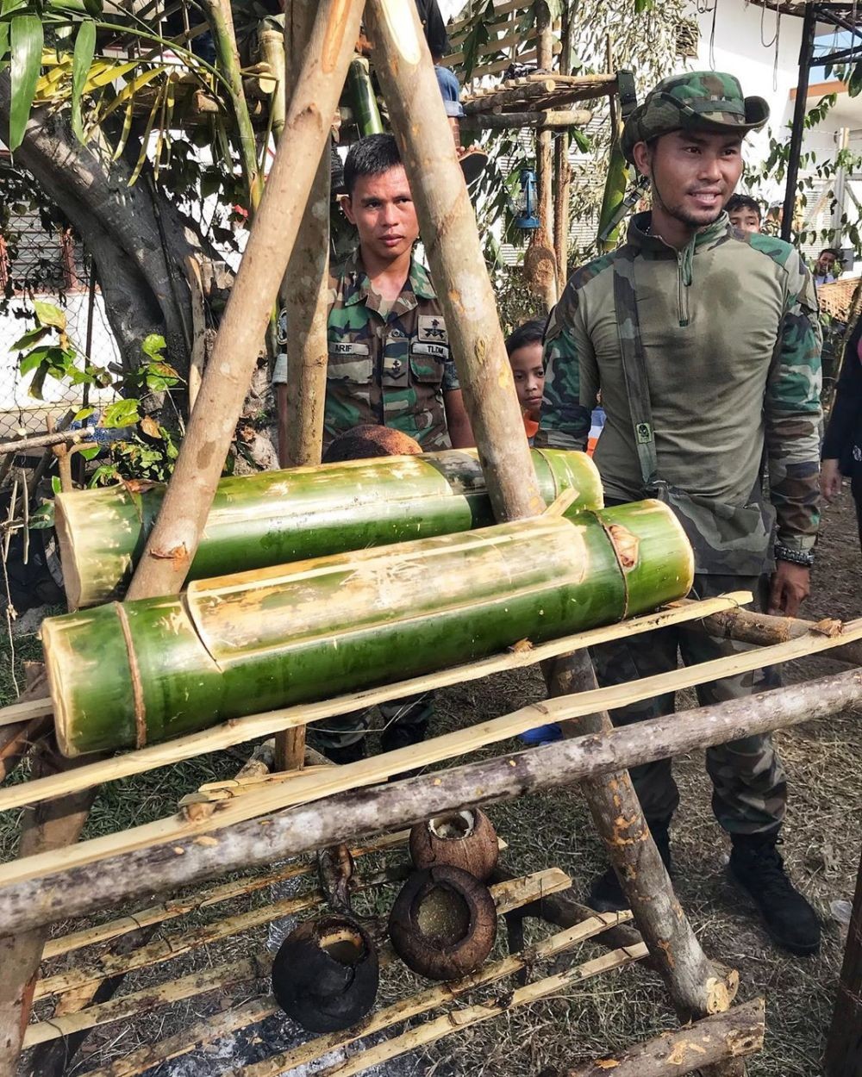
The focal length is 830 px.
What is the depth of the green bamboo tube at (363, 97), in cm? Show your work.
Edge pixels: (353, 59), (371, 134)
True size ≈ 36.8 cm
Size in pixels = √((371 − 353)² + (134 − 59)²) = 77 px
Depth = focal length × true size / size in pixels = 830 × 36.8 / 77 = 396.7 cm
